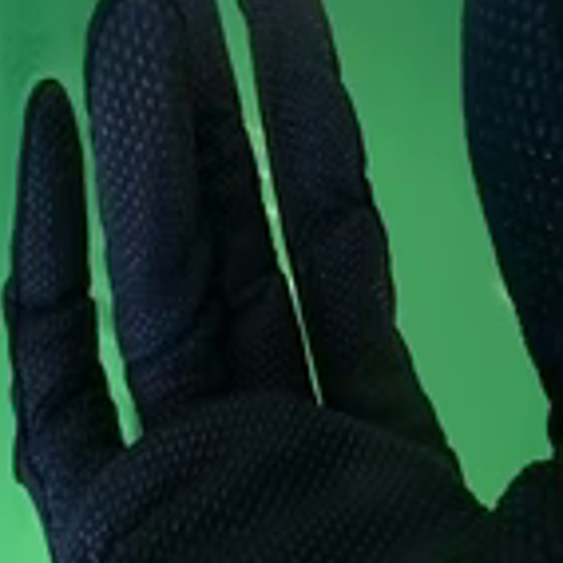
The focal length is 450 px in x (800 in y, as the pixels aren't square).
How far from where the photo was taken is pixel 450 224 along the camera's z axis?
0.720 metres

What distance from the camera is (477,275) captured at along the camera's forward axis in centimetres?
73.1

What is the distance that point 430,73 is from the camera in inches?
27.11

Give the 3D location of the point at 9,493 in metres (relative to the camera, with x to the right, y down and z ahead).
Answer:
(-0.554, 0.244, 0.859)

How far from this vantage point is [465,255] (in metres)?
0.727

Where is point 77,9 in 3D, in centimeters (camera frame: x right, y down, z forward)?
(-33.0, -24.7, 68.9)

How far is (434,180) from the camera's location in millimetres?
711

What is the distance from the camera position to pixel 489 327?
74.3cm

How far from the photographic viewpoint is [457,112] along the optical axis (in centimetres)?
69.8

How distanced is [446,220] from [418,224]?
4.1 centimetres

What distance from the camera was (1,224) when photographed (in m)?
0.758

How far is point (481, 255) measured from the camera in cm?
72.9

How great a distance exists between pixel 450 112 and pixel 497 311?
0.197 m

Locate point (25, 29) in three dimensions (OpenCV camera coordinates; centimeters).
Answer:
(-42.6, -23.6, 70.0)
